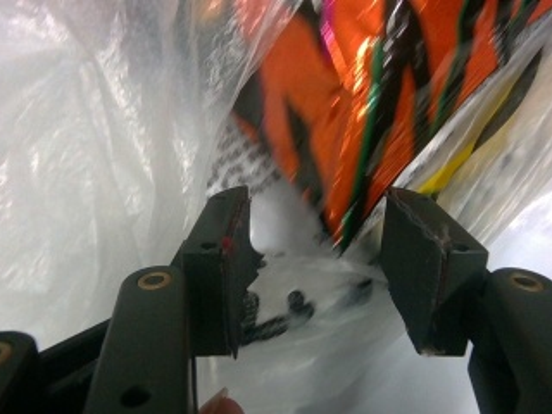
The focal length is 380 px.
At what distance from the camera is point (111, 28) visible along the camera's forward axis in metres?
0.171

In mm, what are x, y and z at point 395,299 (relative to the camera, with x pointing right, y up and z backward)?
(29, -23, -91)

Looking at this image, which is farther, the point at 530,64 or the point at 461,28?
the point at 530,64

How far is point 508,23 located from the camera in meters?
0.111

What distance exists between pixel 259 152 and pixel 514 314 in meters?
0.072

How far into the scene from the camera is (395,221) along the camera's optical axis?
0.091 meters

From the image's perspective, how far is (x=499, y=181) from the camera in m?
0.118

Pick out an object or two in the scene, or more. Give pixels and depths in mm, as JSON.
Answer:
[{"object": "orange packet", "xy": [366, 104], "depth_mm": 95}]

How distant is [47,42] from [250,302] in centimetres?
15.9

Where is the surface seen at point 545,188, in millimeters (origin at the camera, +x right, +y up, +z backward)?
(93, 6, -127)

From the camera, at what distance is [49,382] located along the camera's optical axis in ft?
0.207

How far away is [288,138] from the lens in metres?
0.109

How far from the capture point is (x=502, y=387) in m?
0.062

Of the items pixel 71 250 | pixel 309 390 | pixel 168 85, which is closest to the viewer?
pixel 309 390

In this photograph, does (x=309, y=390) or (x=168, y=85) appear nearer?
(x=309, y=390)

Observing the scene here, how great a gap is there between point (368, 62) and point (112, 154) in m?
0.099

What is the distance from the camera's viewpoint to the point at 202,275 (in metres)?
0.075

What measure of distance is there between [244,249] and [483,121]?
0.090 metres
